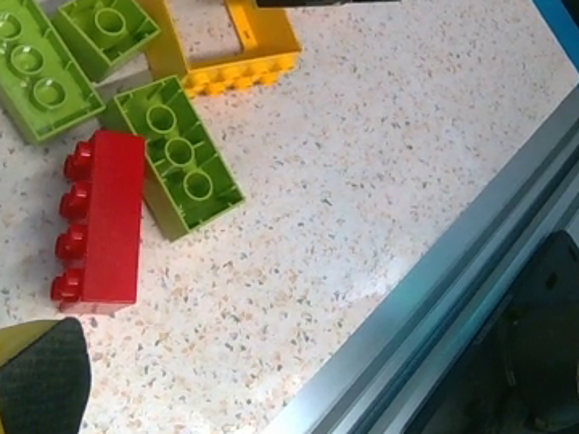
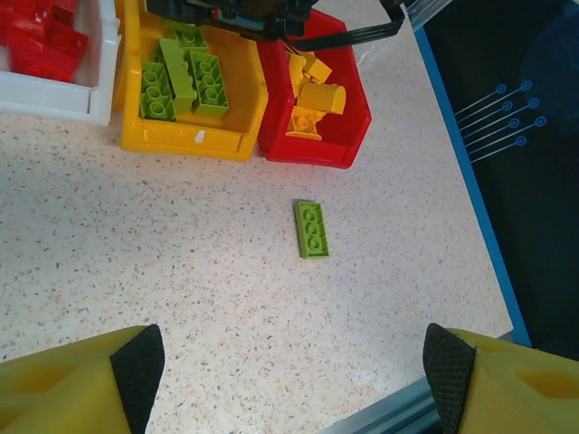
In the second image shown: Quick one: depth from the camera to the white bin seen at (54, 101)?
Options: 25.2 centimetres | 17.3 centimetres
25.2 centimetres

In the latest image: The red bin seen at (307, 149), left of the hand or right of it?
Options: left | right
right

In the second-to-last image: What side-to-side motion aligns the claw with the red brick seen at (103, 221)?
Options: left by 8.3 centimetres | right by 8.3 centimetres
left by 8.3 centimetres

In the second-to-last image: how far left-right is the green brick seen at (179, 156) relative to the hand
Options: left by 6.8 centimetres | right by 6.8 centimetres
left by 6.8 centimetres

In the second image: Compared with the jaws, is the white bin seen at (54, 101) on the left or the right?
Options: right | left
left

